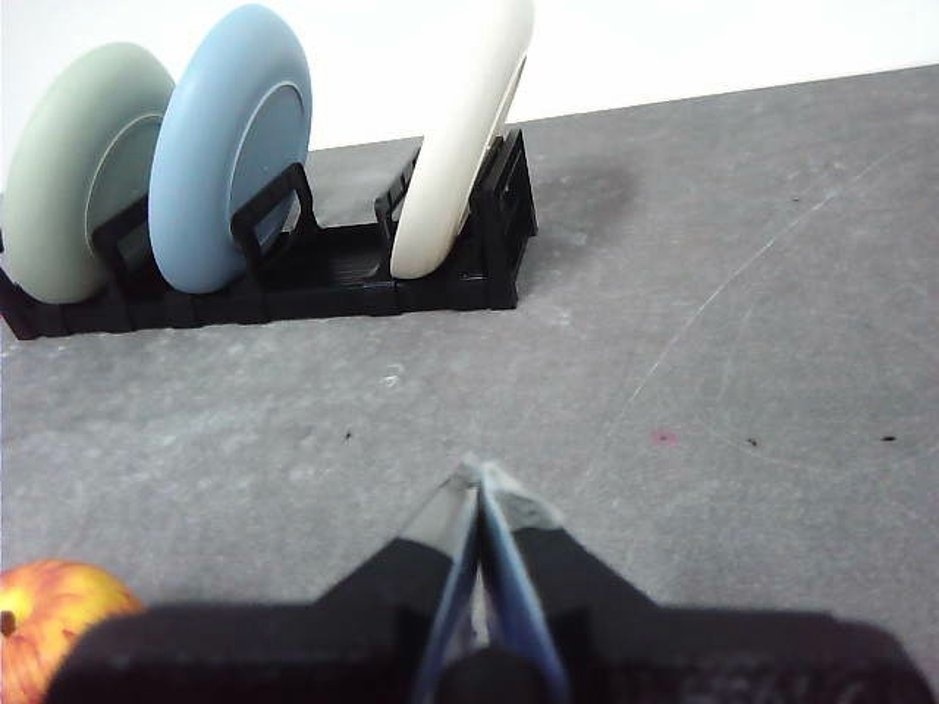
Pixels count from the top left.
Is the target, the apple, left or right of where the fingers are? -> left
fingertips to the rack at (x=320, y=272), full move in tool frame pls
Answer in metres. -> left 0.122 m, down 0.055 m, forward 0.379 m
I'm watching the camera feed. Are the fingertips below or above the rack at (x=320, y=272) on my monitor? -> below
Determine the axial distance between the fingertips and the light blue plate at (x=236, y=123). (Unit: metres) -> 0.296 m
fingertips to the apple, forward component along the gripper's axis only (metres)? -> 0.048 m
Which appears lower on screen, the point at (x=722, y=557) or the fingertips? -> the point at (x=722, y=557)
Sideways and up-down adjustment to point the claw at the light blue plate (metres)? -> left 0.142 m, up 0.055 m
